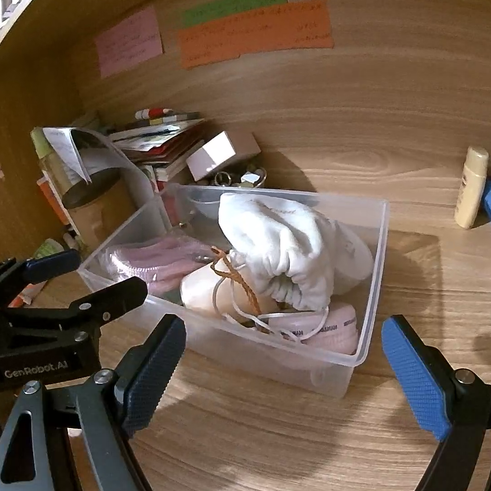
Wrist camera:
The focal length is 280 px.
Operator: The white drawstring bag — how wide is it in reality?
Robot: 65 mm
Operator: Give the 3D distance separating the cream bottle located at (476, 160) and the white drawstring bag located at (303, 257).
Robot: 243 mm
